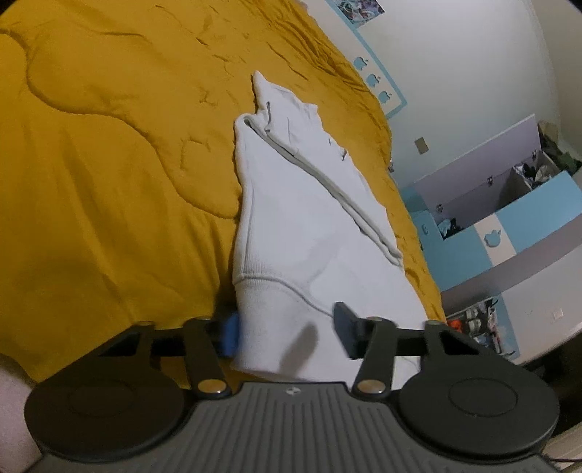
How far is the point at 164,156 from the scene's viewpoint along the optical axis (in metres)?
0.127

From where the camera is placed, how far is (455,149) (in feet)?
7.091

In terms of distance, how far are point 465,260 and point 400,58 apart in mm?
1633

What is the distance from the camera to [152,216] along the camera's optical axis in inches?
4.39

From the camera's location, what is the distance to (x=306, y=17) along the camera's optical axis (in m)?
1.266

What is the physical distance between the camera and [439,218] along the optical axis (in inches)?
88.60

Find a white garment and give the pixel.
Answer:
(306, 226)

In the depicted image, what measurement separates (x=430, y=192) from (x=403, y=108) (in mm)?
749

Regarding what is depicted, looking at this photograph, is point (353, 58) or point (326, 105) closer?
point (326, 105)

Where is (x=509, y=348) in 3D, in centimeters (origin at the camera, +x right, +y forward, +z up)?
(176.6, 158.8, -87.0)

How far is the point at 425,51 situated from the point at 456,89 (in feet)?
1.418

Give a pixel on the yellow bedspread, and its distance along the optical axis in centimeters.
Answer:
[109,164], 9.6 centimeters

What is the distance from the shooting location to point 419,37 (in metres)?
1.492

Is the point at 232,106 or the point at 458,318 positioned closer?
the point at 232,106

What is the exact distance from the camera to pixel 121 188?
3.92 inches

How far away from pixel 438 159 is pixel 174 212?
2723mm

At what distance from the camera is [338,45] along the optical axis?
63.02 inches

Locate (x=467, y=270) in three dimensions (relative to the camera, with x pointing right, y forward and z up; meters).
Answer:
(1.266, 1.703, -0.200)

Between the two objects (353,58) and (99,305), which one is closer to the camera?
(99,305)
